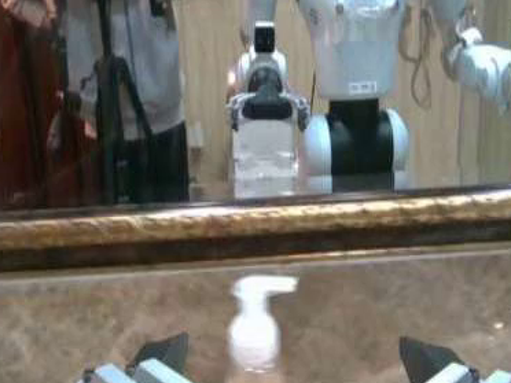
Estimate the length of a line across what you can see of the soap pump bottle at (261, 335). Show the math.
True size: about 3.9 cm
Opposite edges: (228, 332), (279, 337)
Size in pixels = sqrt((279 - 228)^2 + (337 - 332)^2) = 51 px
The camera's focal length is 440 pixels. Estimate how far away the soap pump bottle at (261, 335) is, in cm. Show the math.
Depth = focal length * true size / size in pixels = 440 * 3.9 / 51 = 33.6 cm
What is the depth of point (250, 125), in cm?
68.8
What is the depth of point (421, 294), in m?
0.43
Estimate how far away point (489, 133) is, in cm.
231.8
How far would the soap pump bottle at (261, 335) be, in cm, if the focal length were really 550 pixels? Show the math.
Depth = focal length * true size / size in pixels = 550 * 3.9 / 51 = 42.1 cm
